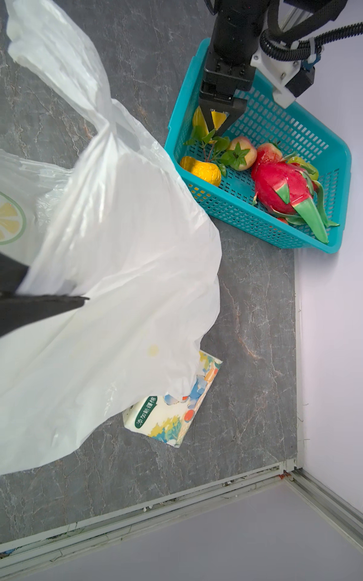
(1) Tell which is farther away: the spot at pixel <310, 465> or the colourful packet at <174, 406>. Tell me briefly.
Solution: The spot at pixel <310, 465> is the more distant one.
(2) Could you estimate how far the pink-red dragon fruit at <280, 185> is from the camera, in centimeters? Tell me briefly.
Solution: 39.0 cm.
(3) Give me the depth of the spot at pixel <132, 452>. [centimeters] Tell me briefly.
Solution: 32.7 cm from the camera.
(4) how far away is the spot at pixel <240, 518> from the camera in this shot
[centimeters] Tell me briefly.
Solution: 37.9 cm from the camera.
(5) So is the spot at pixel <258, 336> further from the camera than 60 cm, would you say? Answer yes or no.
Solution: no
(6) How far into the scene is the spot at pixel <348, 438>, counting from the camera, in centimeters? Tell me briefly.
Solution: Looks like 39.7 cm.
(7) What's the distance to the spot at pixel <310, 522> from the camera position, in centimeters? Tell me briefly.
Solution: The spot at pixel <310, 522> sits about 37.6 cm away.
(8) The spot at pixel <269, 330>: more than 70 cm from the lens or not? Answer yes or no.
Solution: no
